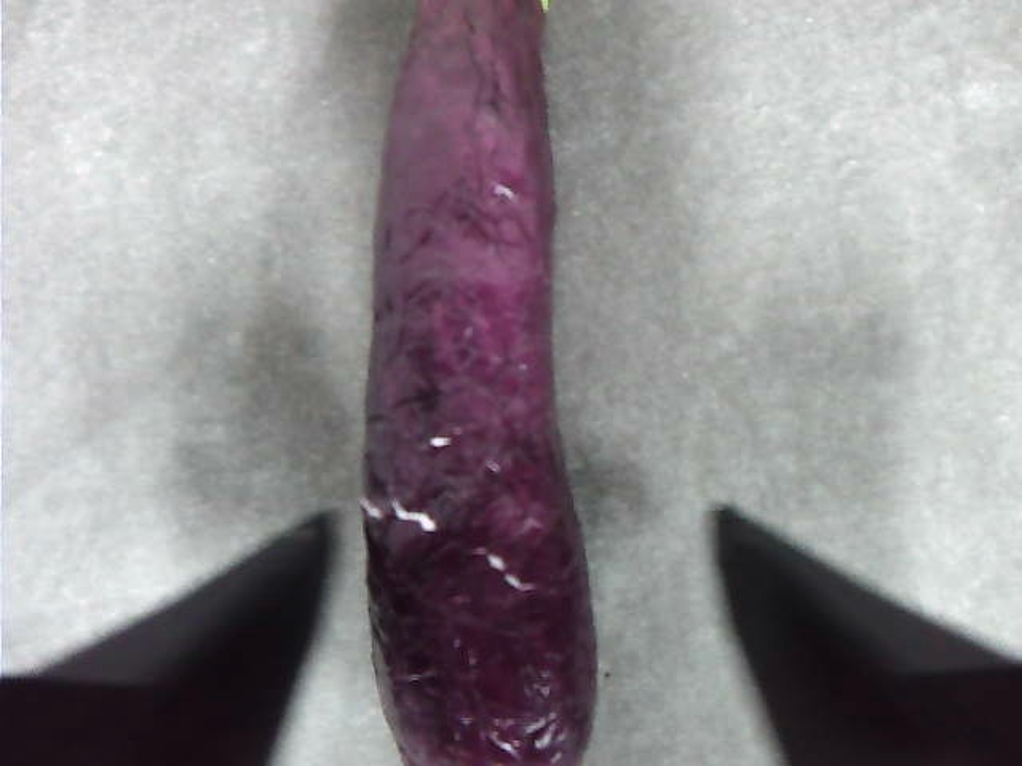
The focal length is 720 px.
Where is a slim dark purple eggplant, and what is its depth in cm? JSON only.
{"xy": [484, 645], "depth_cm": 11.5}
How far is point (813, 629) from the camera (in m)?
0.097
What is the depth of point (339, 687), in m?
0.157
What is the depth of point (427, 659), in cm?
11.6
